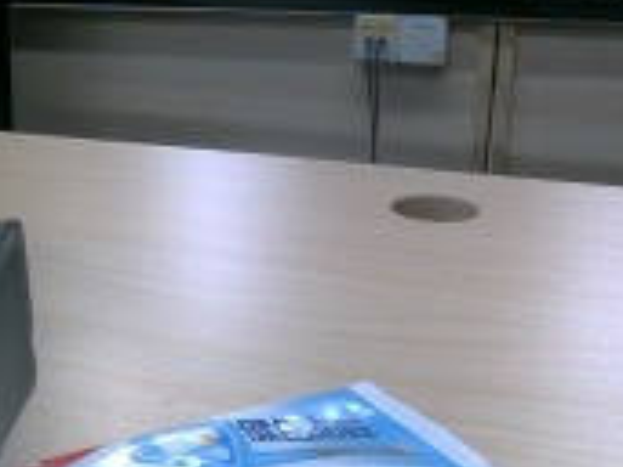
1. Checking: how far is the surface at x=326, y=406 from my camera right now?
(A) 0.04 m (B) 0.23 m (C) 0.13 m (D) 0.07 m
(B) 0.23 m
2. The surface at x=151, y=290 — depth?
(A) 0.53 m (B) 0.34 m
(B) 0.34 m
3. How far back from the lens is the surface at x=289, y=114?
(A) 1.55 m (B) 1.09 m (C) 3.15 m (D) 2.21 m
(A) 1.55 m
4. How much extra depth does the surface at x=409, y=78 have over the surface at x=570, y=333?
(A) 0.73 m (B) 1.18 m
(B) 1.18 m
5. Q: distance between the surface at x=326, y=406 and the surface at x=151, y=290?
(A) 0.35 m (B) 0.22 m (C) 0.56 m (D) 0.13 m
(D) 0.13 m
6. Calculate the distance from the surface at x=245, y=71 to the surface at x=165, y=140.
(A) 0.24 m (B) 0.05 m (C) 0.11 m (D) 0.03 m
(A) 0.24 m
